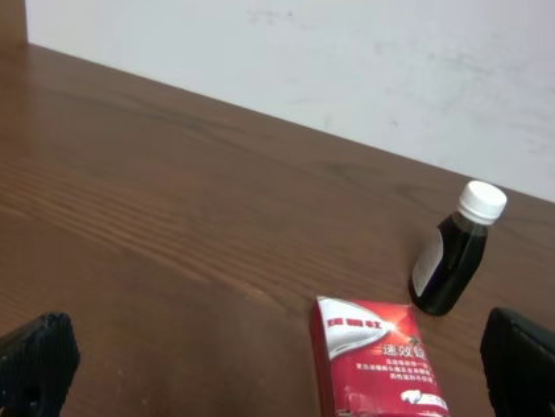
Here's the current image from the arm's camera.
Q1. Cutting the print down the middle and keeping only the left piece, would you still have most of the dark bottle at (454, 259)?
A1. no

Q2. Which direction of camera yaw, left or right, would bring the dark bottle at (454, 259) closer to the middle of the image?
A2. right

